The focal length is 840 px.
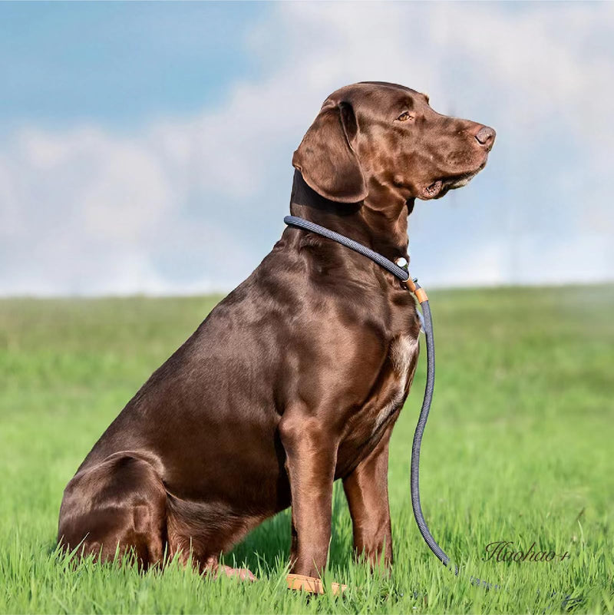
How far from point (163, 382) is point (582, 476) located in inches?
227

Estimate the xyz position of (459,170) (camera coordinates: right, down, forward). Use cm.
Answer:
(76, -68, 418)

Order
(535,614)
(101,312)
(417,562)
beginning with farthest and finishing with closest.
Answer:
(101,312) > (417,562) > (535,614)

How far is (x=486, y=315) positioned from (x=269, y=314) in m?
16.9

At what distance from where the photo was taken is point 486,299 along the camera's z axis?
22.8 meters

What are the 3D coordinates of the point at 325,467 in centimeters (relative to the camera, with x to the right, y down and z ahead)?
(8, 72, 377)

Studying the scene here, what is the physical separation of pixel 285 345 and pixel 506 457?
6.02m

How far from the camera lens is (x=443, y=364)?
52.3ft

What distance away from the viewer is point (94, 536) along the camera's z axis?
4.08 metres

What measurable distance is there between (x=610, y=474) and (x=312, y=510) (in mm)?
6187

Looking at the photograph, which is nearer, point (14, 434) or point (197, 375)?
point (197, 375)

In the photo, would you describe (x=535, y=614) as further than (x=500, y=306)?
No

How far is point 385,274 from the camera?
13.5 ft

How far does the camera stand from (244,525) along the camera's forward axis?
4305 millimetres

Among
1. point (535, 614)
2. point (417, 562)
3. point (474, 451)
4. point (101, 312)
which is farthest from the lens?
point (101, 312)

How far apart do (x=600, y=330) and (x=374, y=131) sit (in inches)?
622

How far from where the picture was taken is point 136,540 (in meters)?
4.05

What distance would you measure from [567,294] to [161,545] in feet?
68.6

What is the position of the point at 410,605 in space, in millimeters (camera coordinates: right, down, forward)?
(446, 1285, 3625)

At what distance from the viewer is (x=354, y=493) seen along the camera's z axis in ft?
14.1

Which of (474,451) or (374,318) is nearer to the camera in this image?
(374,318)

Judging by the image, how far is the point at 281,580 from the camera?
3.73 metres

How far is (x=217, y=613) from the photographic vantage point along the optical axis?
3.41 metres
